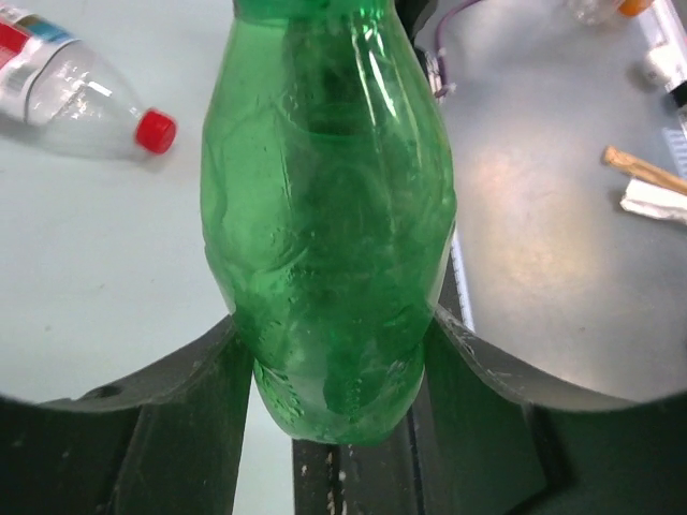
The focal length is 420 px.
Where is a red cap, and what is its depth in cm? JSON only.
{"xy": [156, 131], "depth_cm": 31.6}
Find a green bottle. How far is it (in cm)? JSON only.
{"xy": [327, 199], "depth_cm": 8.4}
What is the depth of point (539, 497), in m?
0.066
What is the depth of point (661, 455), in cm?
4.2
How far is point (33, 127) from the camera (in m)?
0.323
